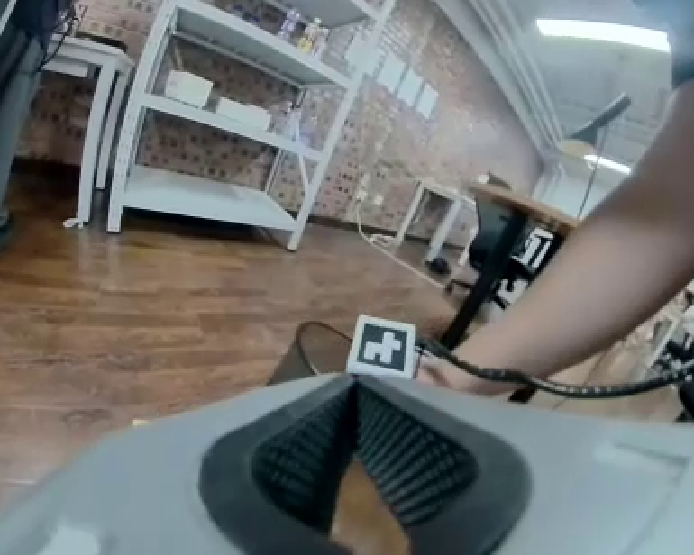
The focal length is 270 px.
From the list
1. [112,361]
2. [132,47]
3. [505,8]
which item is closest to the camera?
[112,361]

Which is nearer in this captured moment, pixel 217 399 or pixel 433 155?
pixel 217 399

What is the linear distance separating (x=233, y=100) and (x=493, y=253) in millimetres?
1672

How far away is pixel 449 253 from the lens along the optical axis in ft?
11.159

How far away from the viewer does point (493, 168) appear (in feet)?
11.325

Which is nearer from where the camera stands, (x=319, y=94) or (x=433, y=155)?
(x=319, y=94)

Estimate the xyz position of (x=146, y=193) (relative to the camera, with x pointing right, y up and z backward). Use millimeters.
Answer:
(-900, 355, -1012)

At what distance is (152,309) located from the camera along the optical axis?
2.446 ft

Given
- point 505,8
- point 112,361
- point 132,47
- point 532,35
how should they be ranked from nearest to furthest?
point 112,361, point 132,47, point 505,8, point 532,35

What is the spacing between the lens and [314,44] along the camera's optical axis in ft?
3.283

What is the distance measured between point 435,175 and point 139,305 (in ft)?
9.605

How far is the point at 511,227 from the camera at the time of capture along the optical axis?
95.1 cm

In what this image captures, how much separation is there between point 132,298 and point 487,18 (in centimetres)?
334.3

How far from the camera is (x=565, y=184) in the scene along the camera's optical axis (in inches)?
164.35

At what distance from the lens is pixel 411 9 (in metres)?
1.587

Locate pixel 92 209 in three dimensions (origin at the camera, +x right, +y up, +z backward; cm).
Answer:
(-123.9, 29.2, -100.2)

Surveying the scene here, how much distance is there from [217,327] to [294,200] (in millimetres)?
1432

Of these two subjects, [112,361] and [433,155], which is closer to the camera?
[112,361]

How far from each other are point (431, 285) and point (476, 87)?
2.374 metres

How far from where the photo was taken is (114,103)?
3.247ft

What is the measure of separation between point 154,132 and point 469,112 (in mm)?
3067

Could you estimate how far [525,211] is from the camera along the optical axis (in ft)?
2.612

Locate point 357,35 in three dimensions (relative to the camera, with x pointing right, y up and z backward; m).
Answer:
(0.090, 1.757, -1.525)
